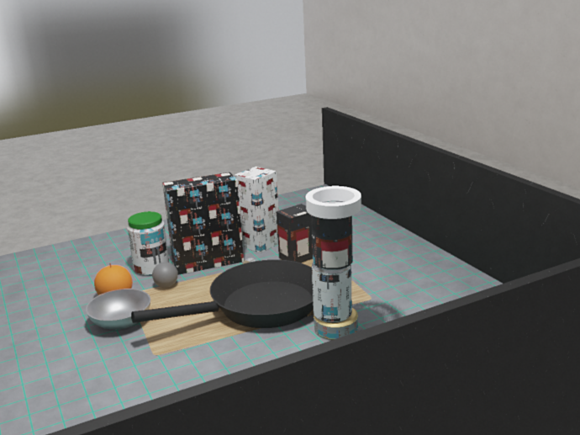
Along the camera's viewing axis, the box at 294,234 is 1.53 metres out.
In camera coordinates, the bowl at 117,308 has a depth of 1.40 metres.
Between the spot at pixel 539,403 and the spot at pixel 275,181, the one lying at greater depth is the spot at pixel 275,181.
The spot at pixel 203,260 is farther from the camera than the spot at pixel 539,428 by 0.39 metres.
